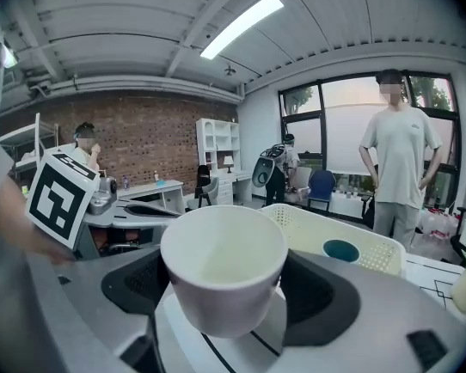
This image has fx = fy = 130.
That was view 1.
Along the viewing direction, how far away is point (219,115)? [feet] 9.6
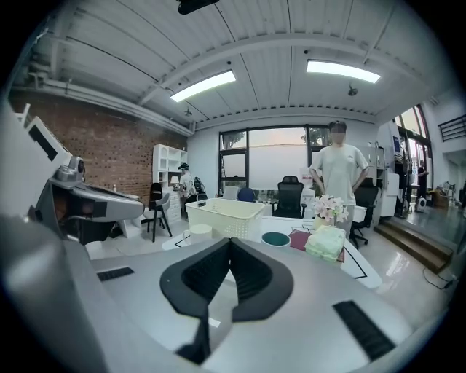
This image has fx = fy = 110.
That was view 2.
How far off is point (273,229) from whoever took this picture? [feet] 1.9
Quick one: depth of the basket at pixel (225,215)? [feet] 1.3
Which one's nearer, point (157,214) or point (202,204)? point (202,204)
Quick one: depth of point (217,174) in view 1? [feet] 8.9
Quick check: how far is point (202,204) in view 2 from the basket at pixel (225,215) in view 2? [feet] 0.9
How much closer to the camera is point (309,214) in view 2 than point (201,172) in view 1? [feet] 2.0
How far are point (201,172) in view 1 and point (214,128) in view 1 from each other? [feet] 3.2
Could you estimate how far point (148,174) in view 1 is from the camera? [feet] 7.0
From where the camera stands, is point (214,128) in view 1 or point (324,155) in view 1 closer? point (324,155) in view 1
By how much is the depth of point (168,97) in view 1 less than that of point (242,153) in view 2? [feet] 3.5
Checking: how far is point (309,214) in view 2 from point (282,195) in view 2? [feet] 2.4
